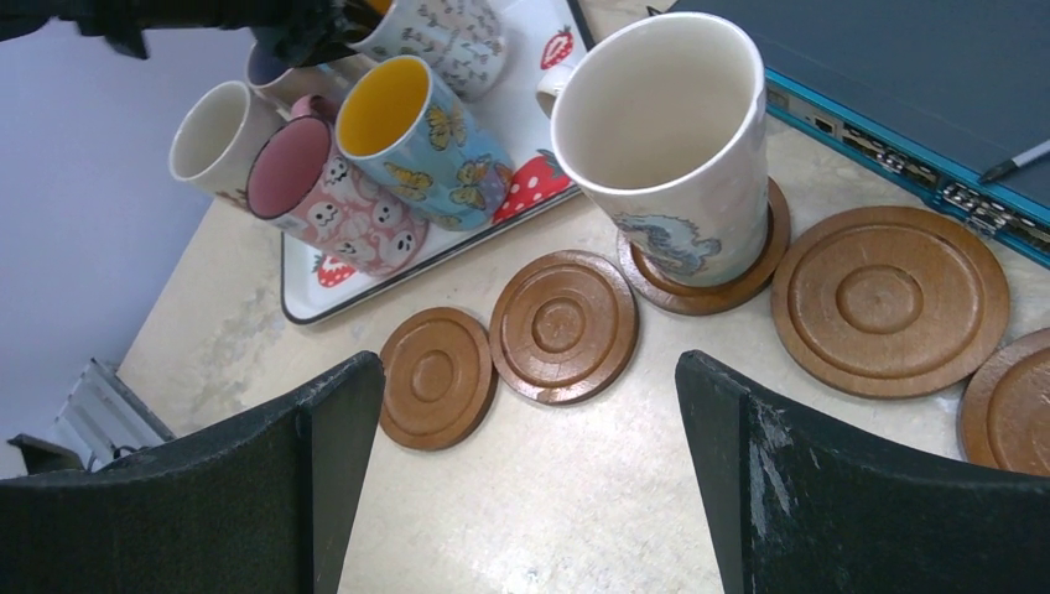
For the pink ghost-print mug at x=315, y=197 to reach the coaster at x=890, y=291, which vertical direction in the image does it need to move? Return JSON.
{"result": "down"}
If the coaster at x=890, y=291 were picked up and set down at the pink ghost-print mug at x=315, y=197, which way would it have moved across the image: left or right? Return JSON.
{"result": "left"}
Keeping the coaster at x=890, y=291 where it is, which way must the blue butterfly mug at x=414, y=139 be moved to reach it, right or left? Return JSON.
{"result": "right"}
